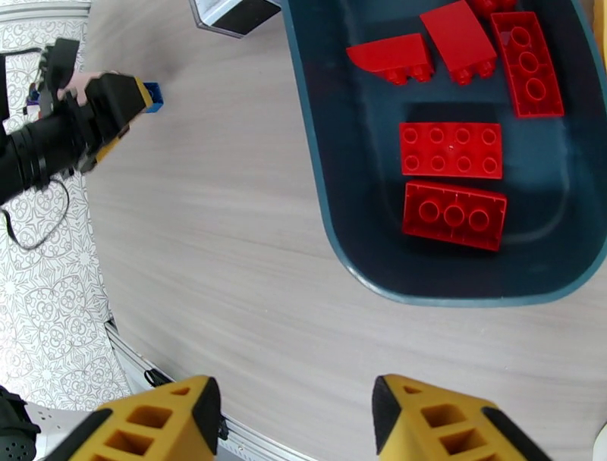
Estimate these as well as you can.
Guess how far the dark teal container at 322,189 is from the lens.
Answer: 0.164 m
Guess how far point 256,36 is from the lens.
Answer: 0.229 m
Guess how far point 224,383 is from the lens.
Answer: 0.395 m
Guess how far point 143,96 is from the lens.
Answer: 0.243 m
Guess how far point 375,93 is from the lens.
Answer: 0.193 m
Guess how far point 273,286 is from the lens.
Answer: 0.295 m
